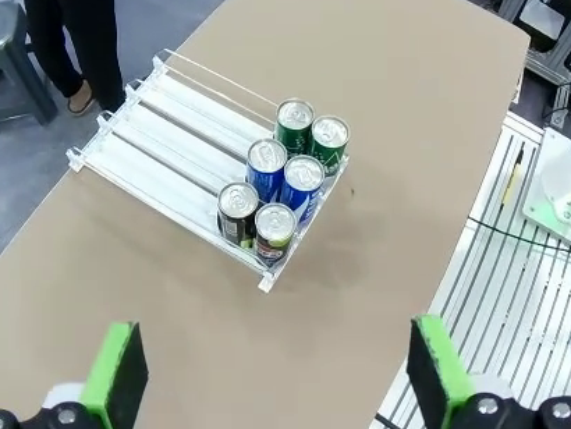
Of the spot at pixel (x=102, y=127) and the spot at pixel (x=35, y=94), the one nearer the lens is the spot at pixel (x=102, y=127).
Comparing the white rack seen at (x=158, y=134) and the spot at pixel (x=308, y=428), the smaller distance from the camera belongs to the spot at pixel (x=308, y=428).
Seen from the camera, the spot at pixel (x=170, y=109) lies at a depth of 32.1 in.
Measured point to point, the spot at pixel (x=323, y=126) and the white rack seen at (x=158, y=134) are 11.5 in apart.
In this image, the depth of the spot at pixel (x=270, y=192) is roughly 26.8 in.
